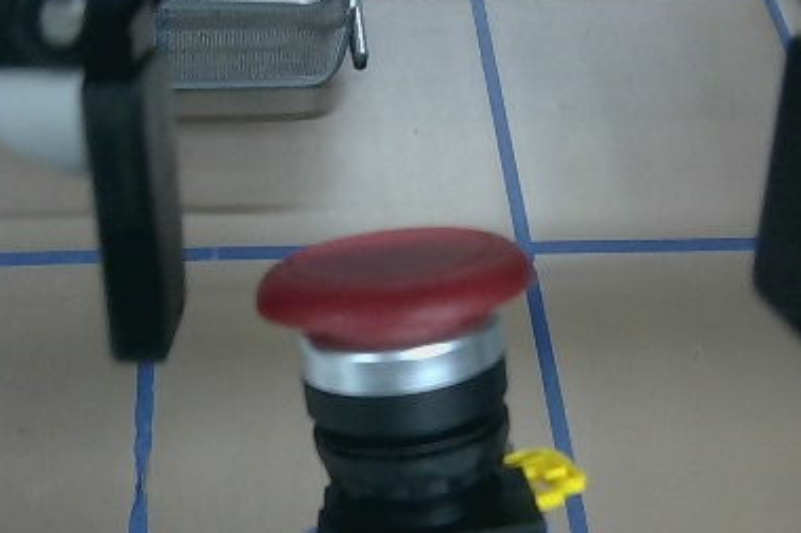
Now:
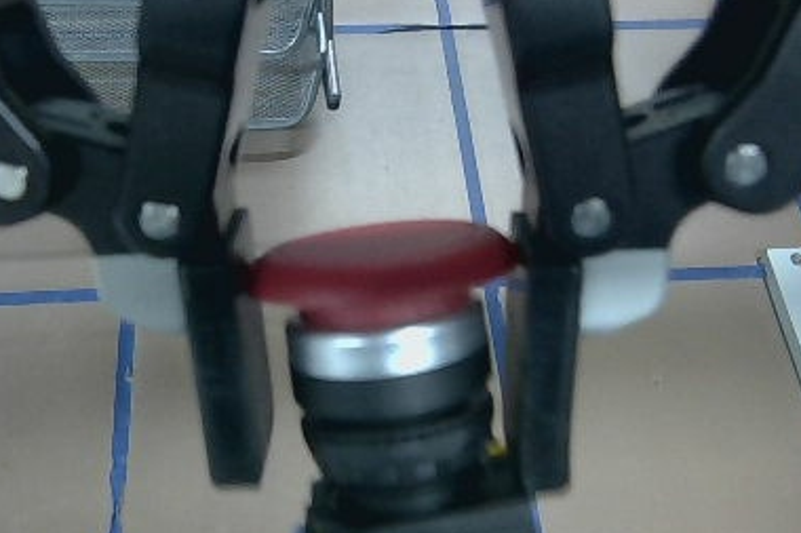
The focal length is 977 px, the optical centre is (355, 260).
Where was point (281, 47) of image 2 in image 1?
[307, 3]
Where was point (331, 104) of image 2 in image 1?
[358, 63]
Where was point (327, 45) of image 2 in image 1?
[356, 1]
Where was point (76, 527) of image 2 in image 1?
[99, 497]
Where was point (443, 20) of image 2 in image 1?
out of view
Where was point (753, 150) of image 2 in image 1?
moved
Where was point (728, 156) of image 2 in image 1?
moved
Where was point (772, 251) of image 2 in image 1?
out of view
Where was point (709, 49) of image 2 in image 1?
moved
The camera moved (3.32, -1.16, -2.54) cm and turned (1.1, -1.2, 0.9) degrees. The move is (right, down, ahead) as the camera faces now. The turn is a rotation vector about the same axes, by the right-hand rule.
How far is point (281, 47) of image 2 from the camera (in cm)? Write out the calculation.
Match in image 1: (307, 3)
Lens distortion: small
Corrected for the turn = (307, 3) rotated by (-1.1, 1.2, -0.9) degrees = (324, 24)
Disparity in x = 324 - 281 = 43 px
Pixels from centre = 324 - 355 = -31 px
Depth = (focal length * move right - pixels from centre * move ahead) / disparity = (977 * 3.32 - (-31) * (-2.54)) / 43 = (3243.64 - 78.74) / 43 = 3164.9 / 43 = 73.6 cm
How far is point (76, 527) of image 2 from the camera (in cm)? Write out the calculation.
Match in image 1: (99, 497)
Lens distortion: small
Corrected for the turn = (99, 497) rotated by (-1.1, 1.2, -0.9) degrees = (123, 520)
Disparity in x = 123 - 76 = 47 px
Pixels from centre = 123 - 355 = -232 px
Depth = (focal length * move right - pixels from centre * move ahead) / disparity = (977 * 3.32 - (-232) * (-2.54)) / 47 = (3243.64 - 589.28) / 47 = 2654.36 / 47 = 56.5 cm
